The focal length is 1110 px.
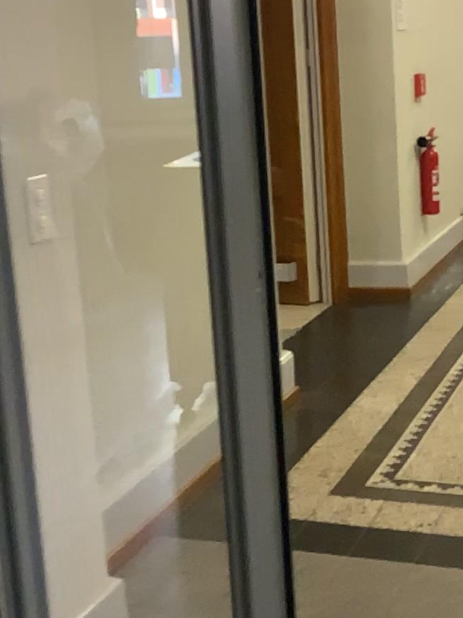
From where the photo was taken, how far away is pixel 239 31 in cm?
169

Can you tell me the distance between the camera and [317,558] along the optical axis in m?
3.29

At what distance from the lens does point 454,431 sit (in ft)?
13.7

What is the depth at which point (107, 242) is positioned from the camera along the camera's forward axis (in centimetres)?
171

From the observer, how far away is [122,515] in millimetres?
1839

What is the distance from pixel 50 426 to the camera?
1.71 meters

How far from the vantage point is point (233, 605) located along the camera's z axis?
1.94 meters

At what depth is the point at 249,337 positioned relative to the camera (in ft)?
6.04

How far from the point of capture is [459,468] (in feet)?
12.6

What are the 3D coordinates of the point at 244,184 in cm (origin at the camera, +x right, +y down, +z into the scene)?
(2, -20, 181)

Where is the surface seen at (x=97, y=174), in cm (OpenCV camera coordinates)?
(-20, -20, 169)

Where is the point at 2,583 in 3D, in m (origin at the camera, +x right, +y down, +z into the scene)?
(-0.34, 0.41, 1.74)
